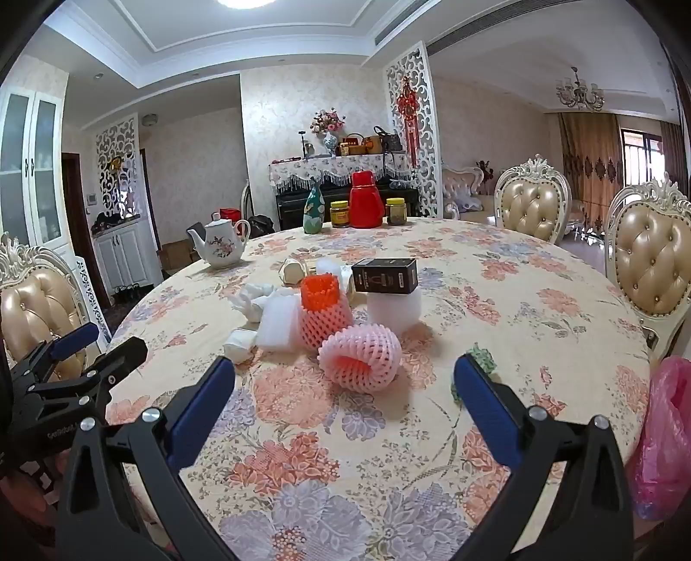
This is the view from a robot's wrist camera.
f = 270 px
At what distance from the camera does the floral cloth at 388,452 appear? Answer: Roughly 20.1cm.
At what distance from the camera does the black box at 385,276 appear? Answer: Roughly 35.4cm.
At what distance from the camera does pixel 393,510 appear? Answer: Roughly 14.7cm.
